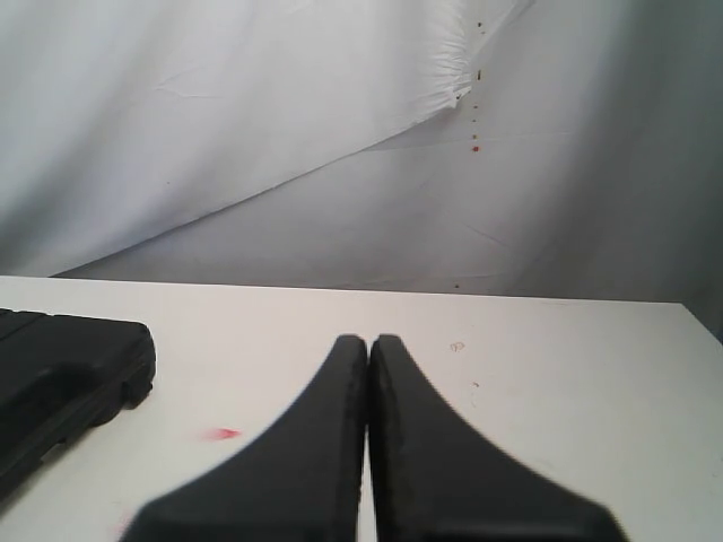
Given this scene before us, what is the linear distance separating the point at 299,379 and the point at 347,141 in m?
0.50

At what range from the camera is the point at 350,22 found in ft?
2.84

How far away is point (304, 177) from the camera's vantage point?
96.2 cm

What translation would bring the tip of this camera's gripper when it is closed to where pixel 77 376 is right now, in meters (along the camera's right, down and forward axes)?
(-0.229, 0.070, 0.333)

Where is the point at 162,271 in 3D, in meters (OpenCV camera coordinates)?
(-0.373, 0.044, 1.052)

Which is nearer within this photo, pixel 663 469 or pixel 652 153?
pixel 663 469

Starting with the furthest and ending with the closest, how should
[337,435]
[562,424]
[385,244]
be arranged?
1. [385,244]
2. [562,424]
3. [337,435]

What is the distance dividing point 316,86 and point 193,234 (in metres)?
0.35

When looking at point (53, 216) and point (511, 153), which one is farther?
point (53, 216)

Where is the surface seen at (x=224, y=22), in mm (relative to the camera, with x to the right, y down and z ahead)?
(-213, -355, 881)

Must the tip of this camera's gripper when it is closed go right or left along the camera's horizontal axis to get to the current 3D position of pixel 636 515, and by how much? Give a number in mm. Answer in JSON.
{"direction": "right", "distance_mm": 188}

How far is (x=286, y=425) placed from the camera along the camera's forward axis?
0.08 m

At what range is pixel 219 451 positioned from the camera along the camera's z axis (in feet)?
1.44

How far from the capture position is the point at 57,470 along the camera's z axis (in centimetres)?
42.0

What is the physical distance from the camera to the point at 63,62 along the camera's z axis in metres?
0.90

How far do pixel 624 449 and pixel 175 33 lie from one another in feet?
2.75

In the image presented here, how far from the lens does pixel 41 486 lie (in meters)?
0.40

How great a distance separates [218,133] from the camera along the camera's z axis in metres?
0.94

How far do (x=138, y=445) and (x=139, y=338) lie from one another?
0.314ft

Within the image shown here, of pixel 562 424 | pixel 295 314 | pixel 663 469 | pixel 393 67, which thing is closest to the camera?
pixel 663 469

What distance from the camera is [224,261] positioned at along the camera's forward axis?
3.394 feet

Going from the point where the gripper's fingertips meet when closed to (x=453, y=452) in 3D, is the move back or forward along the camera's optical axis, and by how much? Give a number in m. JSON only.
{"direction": "back", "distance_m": 0.049}

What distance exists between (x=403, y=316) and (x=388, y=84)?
0.42 metres

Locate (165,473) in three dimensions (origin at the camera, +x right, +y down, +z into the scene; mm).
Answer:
(-145, 168, 417)

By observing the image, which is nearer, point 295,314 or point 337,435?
point 337,435

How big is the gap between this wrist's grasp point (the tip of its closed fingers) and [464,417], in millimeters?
387

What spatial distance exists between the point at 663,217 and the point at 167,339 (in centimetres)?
80.4
